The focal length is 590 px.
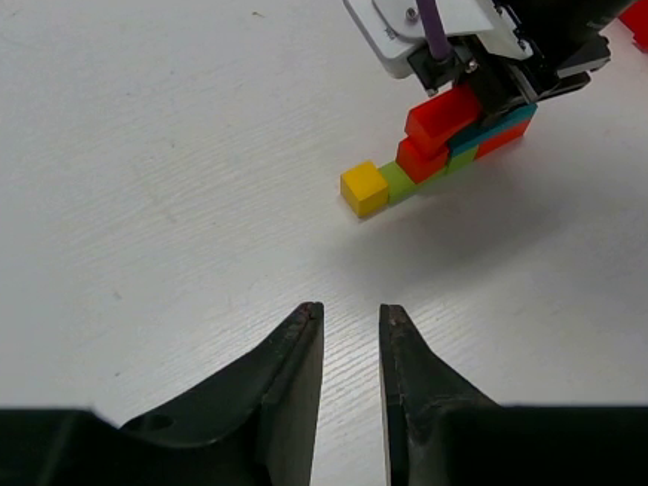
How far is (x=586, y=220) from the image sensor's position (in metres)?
0.413

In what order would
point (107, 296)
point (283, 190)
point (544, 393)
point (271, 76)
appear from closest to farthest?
point (544, 393) < point (107, 296) < point (283, 190) < point (271, 76)

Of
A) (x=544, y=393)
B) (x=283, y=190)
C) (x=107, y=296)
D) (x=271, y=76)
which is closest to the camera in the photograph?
(x=544, y=393)

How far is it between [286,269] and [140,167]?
135mm

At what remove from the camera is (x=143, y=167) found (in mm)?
436

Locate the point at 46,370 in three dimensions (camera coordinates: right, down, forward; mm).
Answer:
(-173, 80, 377)

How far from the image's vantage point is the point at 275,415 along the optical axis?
0.259 ft

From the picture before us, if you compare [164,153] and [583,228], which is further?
[164,153]

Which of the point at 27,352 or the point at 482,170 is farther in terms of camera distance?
the point at 482,170

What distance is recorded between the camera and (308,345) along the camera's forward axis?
11.4 centimetres

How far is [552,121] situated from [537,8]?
19.5 centimetres

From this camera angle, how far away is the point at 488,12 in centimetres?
24.4

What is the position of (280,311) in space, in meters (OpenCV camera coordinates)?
(-0.028, 0.045, 0.390)

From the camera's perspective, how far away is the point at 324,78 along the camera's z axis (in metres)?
0.468

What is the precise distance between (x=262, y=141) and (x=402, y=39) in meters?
0.220

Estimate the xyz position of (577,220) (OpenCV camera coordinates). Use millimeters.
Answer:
(186, -16, 413)

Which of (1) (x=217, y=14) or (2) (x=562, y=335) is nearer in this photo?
(2) (x=562, y=335)

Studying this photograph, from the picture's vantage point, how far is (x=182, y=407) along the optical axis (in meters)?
0.083

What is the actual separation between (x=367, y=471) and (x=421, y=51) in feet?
0.795

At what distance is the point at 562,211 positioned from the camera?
417 mm

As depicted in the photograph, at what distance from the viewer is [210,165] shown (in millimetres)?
436

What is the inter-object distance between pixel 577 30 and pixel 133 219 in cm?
30.7

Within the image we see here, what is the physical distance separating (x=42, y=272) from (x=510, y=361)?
1.039 ft
